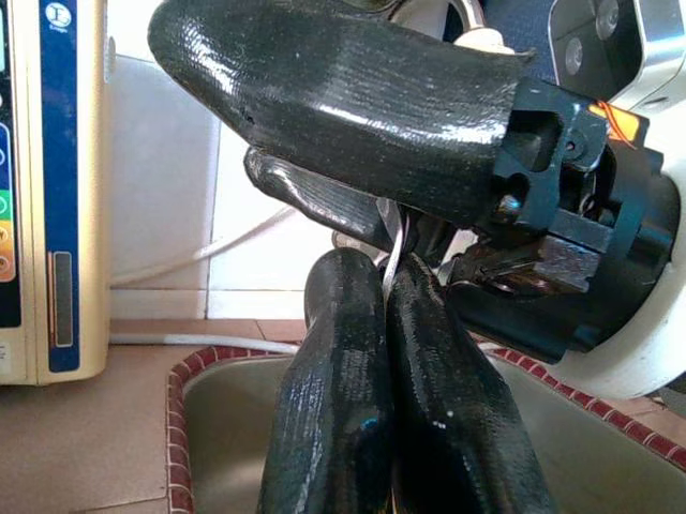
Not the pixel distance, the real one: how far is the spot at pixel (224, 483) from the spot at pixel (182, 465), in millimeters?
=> It comes to 188 millimeters.
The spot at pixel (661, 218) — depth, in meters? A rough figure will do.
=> It's about 0.08 meters away.
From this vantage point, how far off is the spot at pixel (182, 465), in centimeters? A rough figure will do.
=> 28 centimeters.
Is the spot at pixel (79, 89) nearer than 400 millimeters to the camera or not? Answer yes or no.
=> Yes.
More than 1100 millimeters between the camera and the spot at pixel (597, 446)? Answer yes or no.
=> No.
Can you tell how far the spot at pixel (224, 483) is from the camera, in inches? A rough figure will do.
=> 17 inches from the camera.
